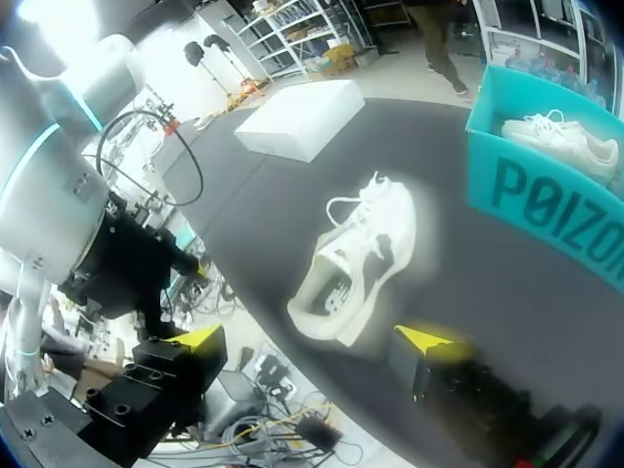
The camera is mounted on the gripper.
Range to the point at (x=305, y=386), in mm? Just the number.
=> 895
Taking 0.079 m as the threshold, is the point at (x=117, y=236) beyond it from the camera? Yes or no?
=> yes
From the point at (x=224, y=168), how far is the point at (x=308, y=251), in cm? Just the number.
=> 63.2
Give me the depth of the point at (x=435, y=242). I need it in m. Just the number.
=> 0.342
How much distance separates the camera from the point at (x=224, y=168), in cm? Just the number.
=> 88.6
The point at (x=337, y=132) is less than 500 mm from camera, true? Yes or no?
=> no
